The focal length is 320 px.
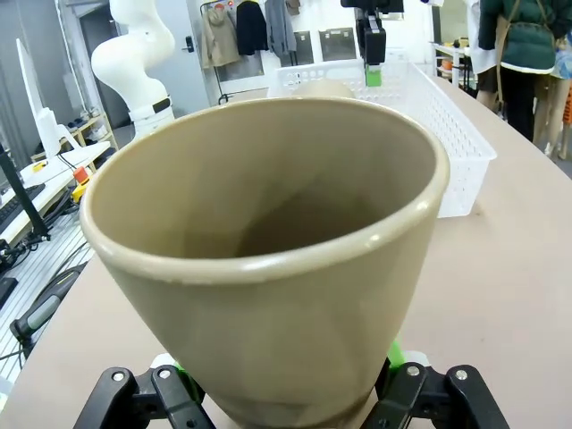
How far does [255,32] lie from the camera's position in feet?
10.318

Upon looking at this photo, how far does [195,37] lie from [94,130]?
1478 mm

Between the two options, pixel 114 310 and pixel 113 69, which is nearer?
pixel 114 310

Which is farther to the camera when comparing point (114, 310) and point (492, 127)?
point (492, 127)

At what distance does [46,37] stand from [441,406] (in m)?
3.795

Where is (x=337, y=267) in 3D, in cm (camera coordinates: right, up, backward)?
(0.8, -0.6, -5.0)

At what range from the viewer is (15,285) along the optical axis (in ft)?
1.769

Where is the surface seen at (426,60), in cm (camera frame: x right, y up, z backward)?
(160.5, 191.9, -316.2)

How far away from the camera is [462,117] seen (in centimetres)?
27.0

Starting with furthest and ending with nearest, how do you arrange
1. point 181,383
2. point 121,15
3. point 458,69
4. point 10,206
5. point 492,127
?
point 458,69
point 10,206
point 121,15
point 492,127
point 181,383

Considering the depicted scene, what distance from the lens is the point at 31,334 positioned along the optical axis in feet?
1.286

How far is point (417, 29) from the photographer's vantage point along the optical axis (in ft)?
9.763

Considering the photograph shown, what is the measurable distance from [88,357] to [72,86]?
3571 millimetres

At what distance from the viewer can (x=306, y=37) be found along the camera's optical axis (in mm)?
3194

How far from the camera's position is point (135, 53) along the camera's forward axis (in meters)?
0.612

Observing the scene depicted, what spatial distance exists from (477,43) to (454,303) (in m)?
1.972

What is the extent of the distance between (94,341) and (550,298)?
37.3 centimetres

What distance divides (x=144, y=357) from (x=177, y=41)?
12.179 ft

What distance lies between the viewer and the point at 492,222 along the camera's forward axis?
27.0 cm

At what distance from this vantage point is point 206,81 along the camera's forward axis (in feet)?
11.084

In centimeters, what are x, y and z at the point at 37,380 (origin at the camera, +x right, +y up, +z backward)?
(-21.5, -13.2, -19.8)

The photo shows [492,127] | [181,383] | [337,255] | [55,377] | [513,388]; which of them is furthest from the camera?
[492,127]

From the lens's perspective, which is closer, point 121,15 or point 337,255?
point 337,255
